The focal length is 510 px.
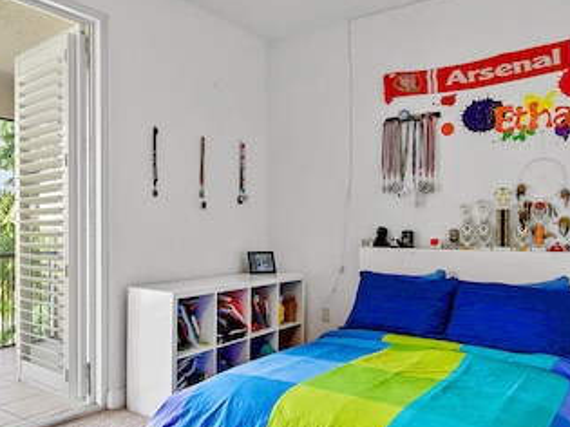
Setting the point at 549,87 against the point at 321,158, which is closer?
the point at 549,87

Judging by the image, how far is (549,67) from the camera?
3244 mm

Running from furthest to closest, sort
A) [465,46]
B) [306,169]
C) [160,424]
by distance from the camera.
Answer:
1. [306,169]
2. [465,46]
3. [160,424]

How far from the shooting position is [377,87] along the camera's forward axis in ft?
12.8

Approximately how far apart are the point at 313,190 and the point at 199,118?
1.08 m

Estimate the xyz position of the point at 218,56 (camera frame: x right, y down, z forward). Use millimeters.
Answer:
(-522, -1189, 3933)

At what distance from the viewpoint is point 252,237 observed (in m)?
4.24

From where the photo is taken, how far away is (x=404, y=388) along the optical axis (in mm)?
2054

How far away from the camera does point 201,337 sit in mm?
3195

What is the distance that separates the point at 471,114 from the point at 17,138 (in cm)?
312

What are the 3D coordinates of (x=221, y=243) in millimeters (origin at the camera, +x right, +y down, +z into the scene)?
(-499, 234, 3929)

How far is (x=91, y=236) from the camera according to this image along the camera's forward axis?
3013mm

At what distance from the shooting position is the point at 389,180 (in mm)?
3796

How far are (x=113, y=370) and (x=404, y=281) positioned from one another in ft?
6.20

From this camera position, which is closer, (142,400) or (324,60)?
(142,400)

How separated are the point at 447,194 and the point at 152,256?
6.67 feet

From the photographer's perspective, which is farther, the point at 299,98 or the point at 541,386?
the point at 299,98

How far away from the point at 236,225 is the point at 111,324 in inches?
53.6

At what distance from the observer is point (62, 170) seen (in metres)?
3.13

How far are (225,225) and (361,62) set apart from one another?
5.30ft

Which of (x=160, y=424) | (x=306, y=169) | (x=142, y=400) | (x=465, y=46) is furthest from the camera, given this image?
(x=306, y=169)

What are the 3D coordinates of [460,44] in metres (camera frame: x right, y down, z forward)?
(1.17, -1.13, 3.57)

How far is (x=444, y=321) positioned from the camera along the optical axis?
9.97 feet
